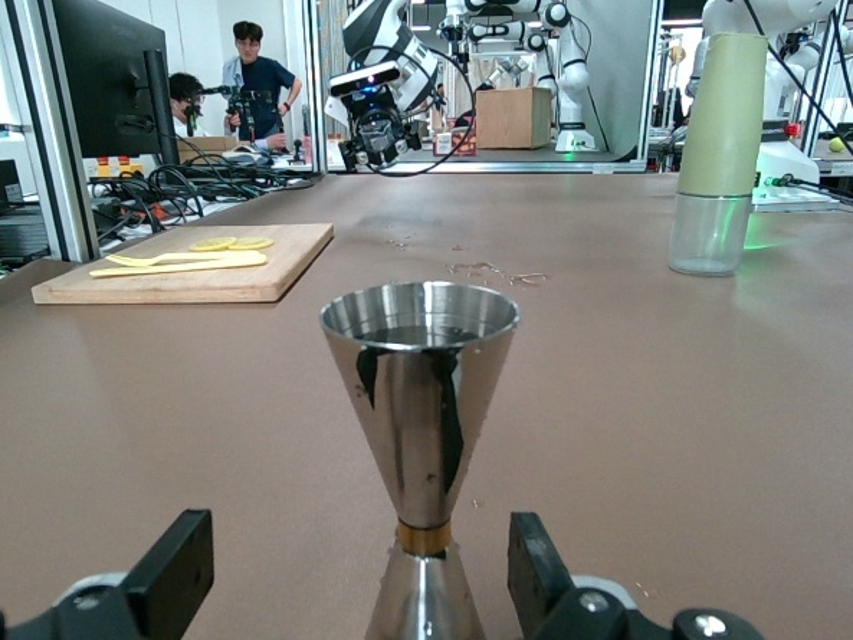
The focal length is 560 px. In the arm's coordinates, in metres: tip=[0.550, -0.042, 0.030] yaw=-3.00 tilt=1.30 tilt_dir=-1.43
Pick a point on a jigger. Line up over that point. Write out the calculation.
Jigger: at (419, 348)
Where the gripper would land: (362, 525)
Error right in the image: about 0.017 m
Error up in the image: about -0.031 m, after correcting for the viewing angle (in raw pixels, the point is above the landing spot)
Image right, in the arm's axes = (cos(yaw), sin(yaw)) = (cos(-3.00), sin(-3.00)) = (-0.990, -0.141)
Image up, in the arm's axes = (-sin(yaw), cos(yaw)) = (0.141, -0.990)
Move = error right * image right + error up * image up = 0.017 * (-0.990, -0.141) + (-0.031) * (0.141, -0.990) = (-0.021, 0.028) m
New position = tip + move = (0.550, -0.042) + (-0.021, 0.028) = (0.529, -0.014) m
Length of the move = sqrt((-0.021)^2 + 0.028^2) = 0.035 m
Lined up before the move (within 0.02 m)? 0.035 >= 0.02, so no
